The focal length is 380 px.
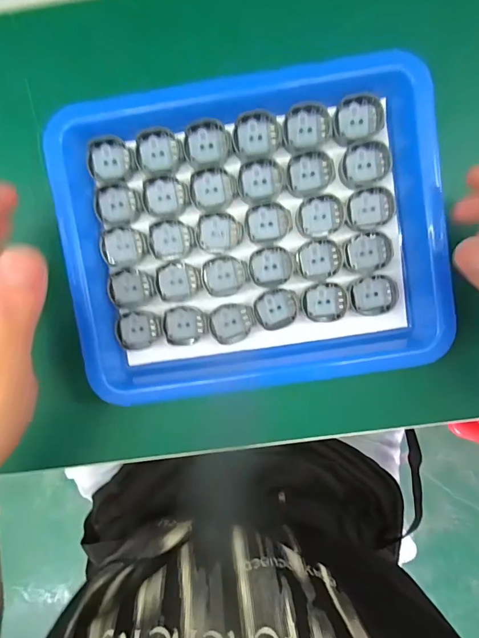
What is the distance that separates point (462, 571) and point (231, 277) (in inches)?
46.69

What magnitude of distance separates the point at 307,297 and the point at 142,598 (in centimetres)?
19.9

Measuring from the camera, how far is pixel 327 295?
0.23 metres

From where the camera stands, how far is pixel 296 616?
20.5 centimetres

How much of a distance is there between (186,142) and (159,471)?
0.951 ft

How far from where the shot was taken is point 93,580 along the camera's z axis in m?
0.22

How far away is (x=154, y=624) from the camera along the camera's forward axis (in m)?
0.20

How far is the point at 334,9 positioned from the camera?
35.8 centimetres

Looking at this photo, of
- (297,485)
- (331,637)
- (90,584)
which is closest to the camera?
(331,637)

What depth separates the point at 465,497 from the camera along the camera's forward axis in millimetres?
971

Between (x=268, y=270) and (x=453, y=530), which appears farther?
(x=453, y=530)

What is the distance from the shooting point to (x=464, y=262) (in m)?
0.19

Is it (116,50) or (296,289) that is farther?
(116,50)

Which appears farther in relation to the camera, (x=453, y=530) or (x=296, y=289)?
(x=453, y=530)

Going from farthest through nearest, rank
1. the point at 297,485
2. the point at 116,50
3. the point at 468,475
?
the point at 468,475 > the point at 297,485 > the point at 116,50

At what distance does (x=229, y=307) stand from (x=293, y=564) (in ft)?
0.54

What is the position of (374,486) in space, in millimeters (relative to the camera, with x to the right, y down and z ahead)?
(125, 154, 348)

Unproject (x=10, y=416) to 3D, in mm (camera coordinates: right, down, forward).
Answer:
(-99, 42, 163)

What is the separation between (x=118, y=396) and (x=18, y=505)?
39.35 inches

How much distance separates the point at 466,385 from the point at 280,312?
0.13 meters

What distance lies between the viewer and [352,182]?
22.7 centimetres

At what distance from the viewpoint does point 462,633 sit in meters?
1.02

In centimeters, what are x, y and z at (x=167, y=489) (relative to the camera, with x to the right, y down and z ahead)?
(-6.6, 15.7, 34.7)
